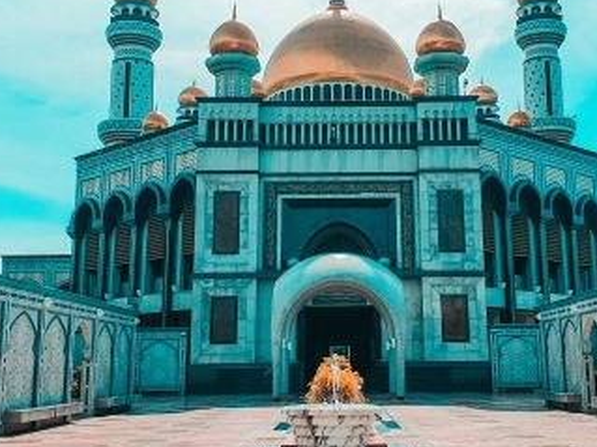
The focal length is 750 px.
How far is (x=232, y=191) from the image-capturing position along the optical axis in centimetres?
2958

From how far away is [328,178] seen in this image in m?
29.9

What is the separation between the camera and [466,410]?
1993 centimetres

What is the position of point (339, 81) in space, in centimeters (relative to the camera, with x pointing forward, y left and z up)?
(3468, -192, 659)

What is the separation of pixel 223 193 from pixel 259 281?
3707mm

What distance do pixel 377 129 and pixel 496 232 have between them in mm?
8022

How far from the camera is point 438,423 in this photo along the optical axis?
16.3m

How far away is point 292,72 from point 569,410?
2139 cm

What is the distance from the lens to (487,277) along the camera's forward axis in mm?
32717

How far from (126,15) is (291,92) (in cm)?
1281

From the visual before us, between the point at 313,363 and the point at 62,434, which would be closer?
the point at 62,434

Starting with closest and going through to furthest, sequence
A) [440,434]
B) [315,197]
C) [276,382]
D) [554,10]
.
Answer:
[440,434]
[276,382]
[315,197]
[554,10]

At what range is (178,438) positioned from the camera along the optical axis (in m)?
14.0

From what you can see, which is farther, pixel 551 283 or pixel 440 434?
pixel 551 283

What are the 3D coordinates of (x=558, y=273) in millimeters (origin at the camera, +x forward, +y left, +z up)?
(35441, -12437, -2408)

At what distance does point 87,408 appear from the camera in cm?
2029

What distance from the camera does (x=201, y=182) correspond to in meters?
29.7

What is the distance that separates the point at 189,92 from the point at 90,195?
768cm

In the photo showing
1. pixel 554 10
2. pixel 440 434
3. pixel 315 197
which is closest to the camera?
pixel 440 434

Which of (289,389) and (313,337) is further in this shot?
(313,337)

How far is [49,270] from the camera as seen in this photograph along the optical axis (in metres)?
45.6

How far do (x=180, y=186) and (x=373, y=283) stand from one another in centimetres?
1284

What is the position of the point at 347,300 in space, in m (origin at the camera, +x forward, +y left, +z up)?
(30.33, -1.98, -3.08)
